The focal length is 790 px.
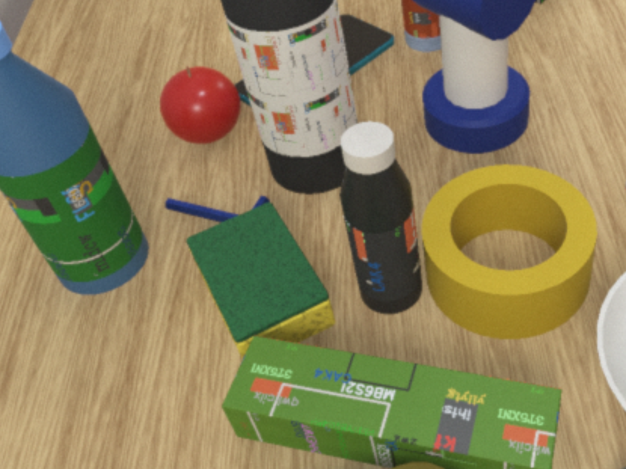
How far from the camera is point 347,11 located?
0.785 metres

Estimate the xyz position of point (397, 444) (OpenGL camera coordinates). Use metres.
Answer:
(0.046, -0.114, -0.432)

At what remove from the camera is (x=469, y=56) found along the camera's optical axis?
22.36 inches

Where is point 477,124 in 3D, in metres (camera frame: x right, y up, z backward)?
(0.126, 0.085, -0.594)

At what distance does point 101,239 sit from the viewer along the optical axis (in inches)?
21.93

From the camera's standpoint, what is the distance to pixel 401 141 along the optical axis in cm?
64.4

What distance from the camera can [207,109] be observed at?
2.099 feet

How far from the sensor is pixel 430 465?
0.424 m

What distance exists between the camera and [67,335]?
0.570m

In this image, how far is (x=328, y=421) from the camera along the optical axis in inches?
17.50

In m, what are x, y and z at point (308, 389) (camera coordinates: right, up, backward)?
(-0.002, -0.089, -0.460)

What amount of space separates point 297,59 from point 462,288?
0.187 metres

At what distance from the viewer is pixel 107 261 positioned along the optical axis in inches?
22.49
